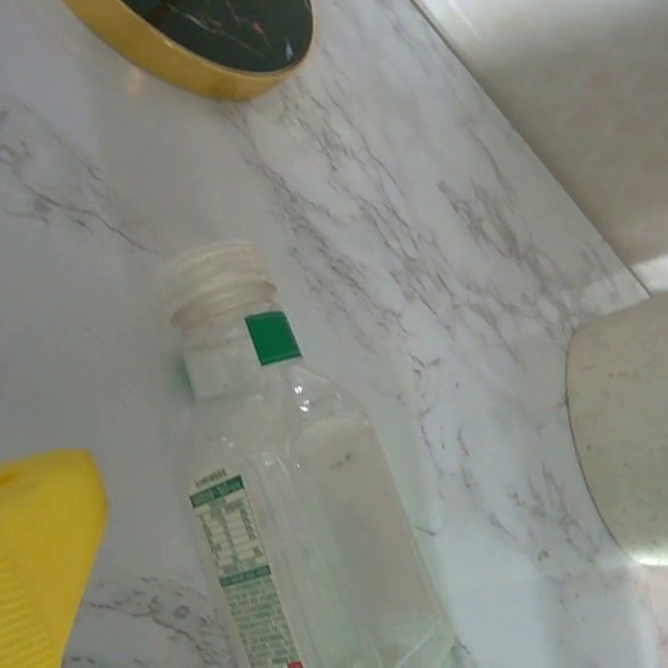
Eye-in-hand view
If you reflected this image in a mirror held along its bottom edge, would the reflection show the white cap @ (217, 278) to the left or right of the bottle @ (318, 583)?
left
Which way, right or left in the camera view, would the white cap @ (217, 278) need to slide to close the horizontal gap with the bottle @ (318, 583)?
right
